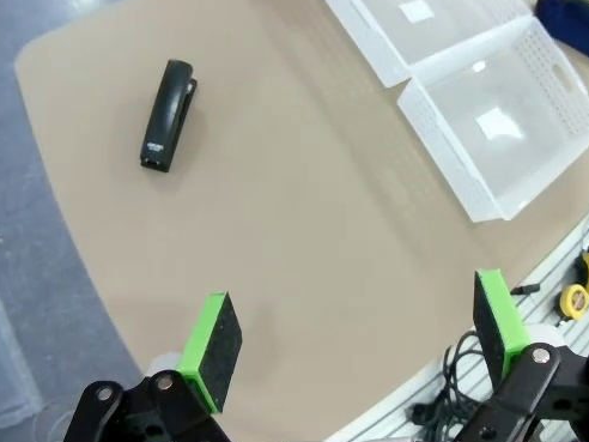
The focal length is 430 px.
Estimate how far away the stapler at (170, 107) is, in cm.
46.9
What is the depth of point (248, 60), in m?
0.538
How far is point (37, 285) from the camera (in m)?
1.130
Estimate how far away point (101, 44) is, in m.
0.492
